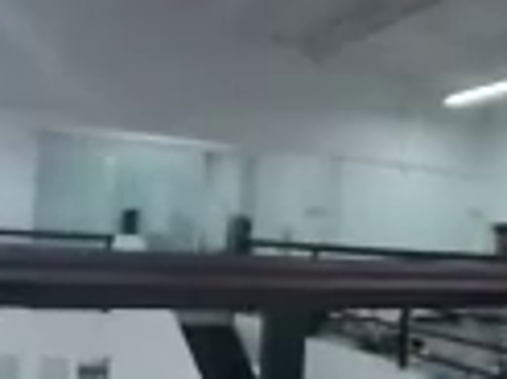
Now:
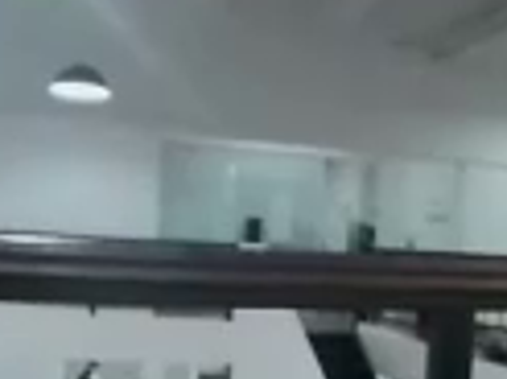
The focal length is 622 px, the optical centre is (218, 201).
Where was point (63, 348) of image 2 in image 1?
out of view
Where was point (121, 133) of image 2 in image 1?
out of view
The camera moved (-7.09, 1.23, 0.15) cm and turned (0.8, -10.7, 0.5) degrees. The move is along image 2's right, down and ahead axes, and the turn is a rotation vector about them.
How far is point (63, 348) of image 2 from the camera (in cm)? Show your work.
In image 1: out of view, so can't triangulate
Depth ≈ 617.7 cm
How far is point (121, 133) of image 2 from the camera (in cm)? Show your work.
In image 1: out of view, so can't triangulate
Depth ≈ 617.2 cm
